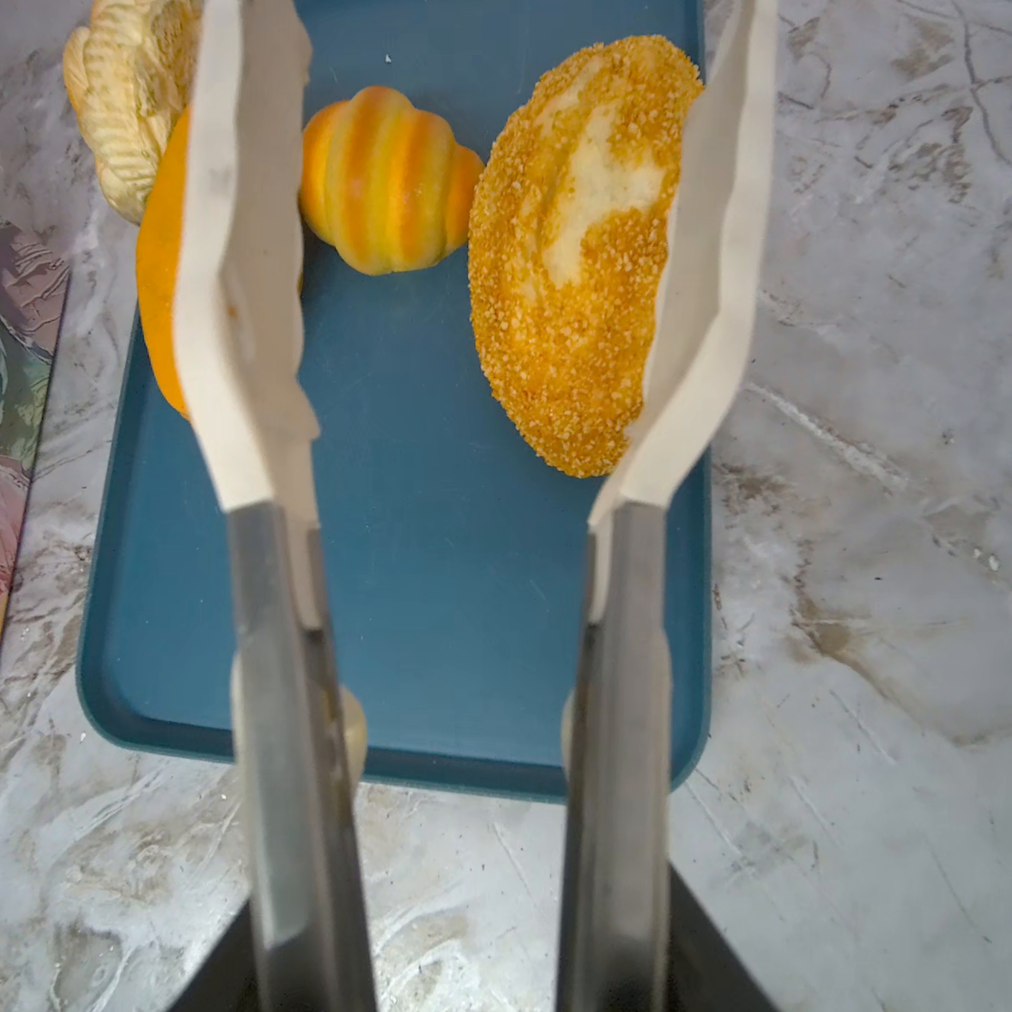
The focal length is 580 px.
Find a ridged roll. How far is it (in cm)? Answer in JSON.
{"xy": [389, 178], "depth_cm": 23.4}
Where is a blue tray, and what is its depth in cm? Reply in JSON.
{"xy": [442, 580], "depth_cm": 24.3}
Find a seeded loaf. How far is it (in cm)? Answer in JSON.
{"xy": [569, 267], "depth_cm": 19.9}
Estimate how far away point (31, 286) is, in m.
0.295
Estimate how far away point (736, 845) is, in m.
0.211
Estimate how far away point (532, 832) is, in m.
0.224
